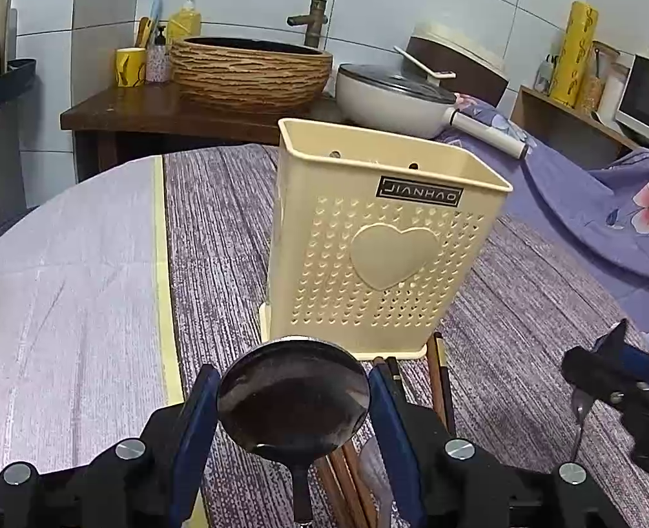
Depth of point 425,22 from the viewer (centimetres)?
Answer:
About 91.8 centimetres from the camera.
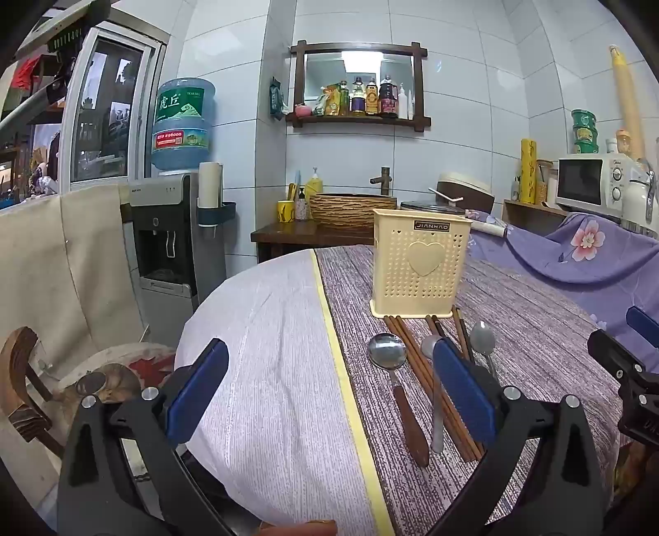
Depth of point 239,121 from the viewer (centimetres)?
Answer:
About 90.0 centimetres from the camera.
